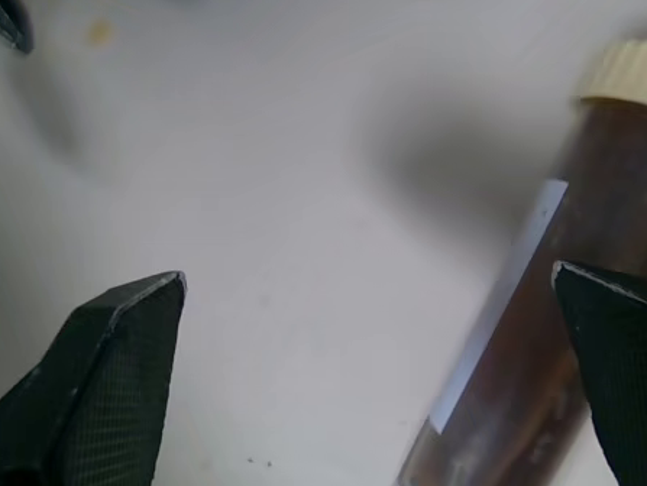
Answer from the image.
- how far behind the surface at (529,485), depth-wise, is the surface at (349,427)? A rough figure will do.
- 3 cm, approximately.
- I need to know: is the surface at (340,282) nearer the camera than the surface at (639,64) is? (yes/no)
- no
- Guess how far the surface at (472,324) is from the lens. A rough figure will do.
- 14 cm.
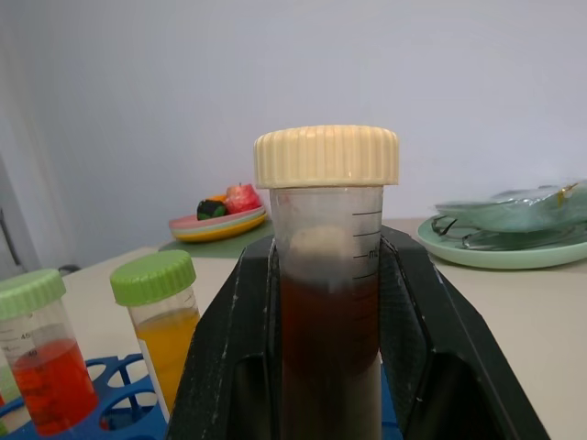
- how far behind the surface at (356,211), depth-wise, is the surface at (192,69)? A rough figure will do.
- 71 cm, approximately.
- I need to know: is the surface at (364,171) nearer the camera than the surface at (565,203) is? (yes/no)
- yes
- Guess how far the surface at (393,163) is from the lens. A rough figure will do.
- 8 cm.
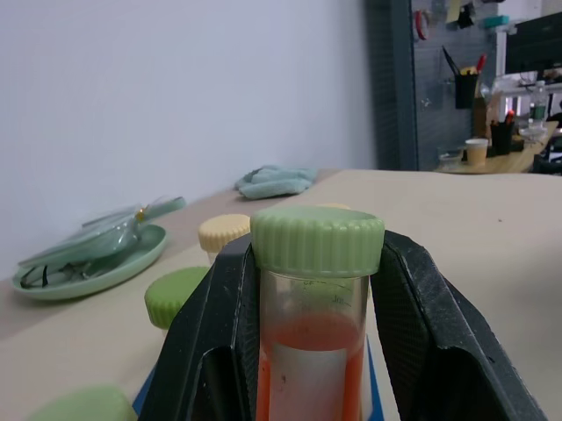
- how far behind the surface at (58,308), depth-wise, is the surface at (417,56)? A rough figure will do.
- 69 cm, approximately.
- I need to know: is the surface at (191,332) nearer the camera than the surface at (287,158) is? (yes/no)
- yes
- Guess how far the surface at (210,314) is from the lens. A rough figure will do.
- 6 cm.
